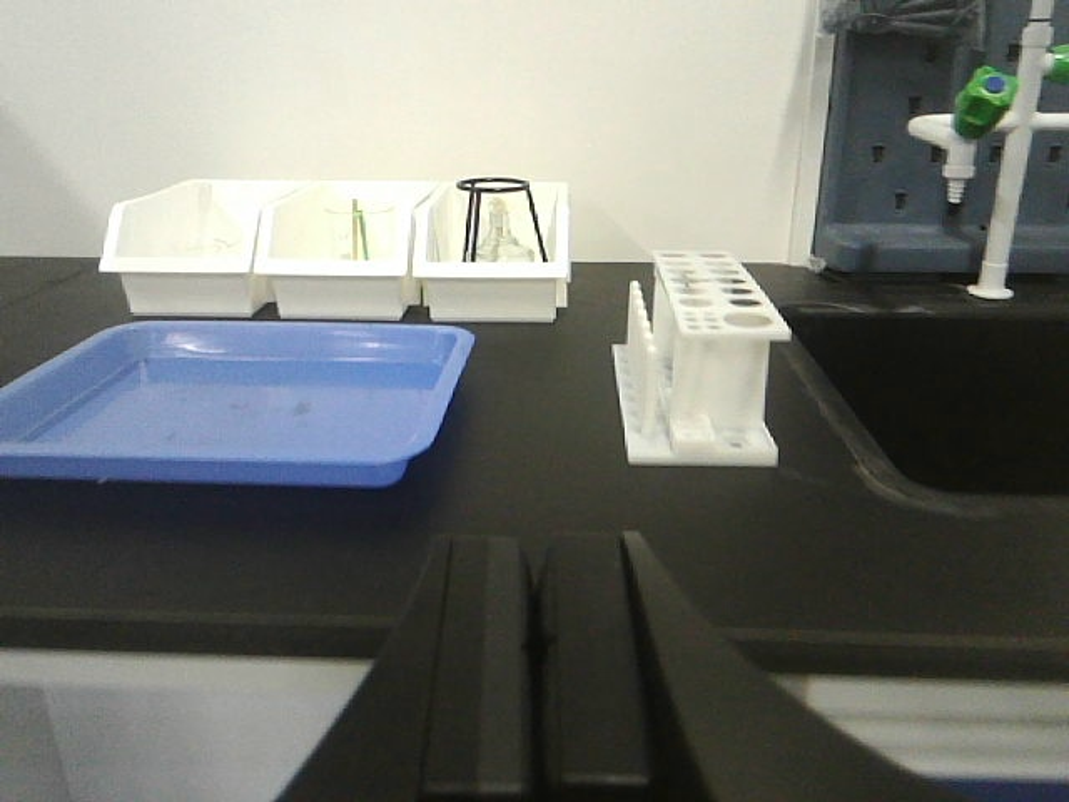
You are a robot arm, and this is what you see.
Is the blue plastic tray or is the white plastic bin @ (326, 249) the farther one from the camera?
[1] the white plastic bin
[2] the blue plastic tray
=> 1
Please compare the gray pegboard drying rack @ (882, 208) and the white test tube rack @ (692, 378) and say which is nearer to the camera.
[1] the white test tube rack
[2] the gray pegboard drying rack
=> 1
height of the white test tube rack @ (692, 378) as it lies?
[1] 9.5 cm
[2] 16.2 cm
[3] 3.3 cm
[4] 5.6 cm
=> 1
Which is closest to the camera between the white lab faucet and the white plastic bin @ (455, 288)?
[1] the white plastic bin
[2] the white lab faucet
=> 2
